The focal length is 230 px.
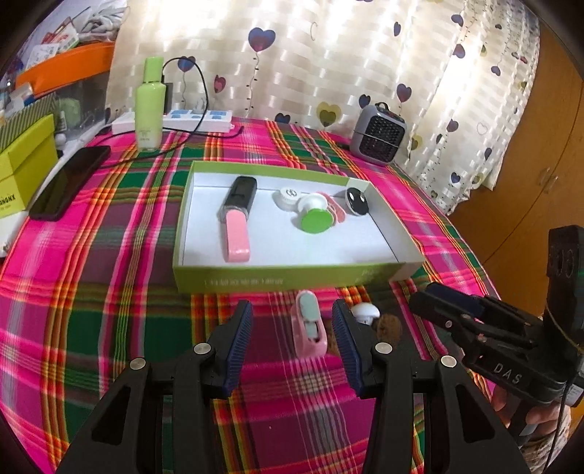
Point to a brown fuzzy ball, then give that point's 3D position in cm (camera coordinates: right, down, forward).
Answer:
(391, 326), at (7.9, 6.3, 15.9)

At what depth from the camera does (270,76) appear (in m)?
0.421

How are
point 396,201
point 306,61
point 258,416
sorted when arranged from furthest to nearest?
1. point 306,61
2. point 396,201
3. point 258,416

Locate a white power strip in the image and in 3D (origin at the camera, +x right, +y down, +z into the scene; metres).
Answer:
(195,119), at (-0.179, -0.238, 0.339)

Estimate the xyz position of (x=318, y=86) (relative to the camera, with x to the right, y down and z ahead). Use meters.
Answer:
(0.070, -0.427, 0.479)

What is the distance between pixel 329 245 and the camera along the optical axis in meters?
0.238

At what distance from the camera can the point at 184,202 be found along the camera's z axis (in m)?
0.181

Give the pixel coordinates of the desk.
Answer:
(91, 292)

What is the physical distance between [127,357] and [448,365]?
18.1 cm

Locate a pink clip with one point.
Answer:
(334, 210)

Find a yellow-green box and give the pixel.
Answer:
(22,164)

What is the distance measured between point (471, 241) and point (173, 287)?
1172mm

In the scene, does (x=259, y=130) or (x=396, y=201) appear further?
(x=259, y=130)

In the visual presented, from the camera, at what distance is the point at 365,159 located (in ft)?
1.525

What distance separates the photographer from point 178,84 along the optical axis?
1.273 ft

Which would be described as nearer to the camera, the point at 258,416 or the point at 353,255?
the point at 258,416

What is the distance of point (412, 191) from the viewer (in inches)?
17.35

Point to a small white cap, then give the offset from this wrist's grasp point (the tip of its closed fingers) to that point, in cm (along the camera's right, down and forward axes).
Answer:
(365, 312), offset (5.9, 1.6, 3.7)

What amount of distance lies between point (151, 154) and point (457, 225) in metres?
1.189

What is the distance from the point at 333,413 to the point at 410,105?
2.488 ft

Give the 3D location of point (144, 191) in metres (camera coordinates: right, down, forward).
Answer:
(-0.173, -0.066, 0.217)

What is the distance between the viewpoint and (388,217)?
10.52 inches

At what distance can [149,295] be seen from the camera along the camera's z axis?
0.146 metres
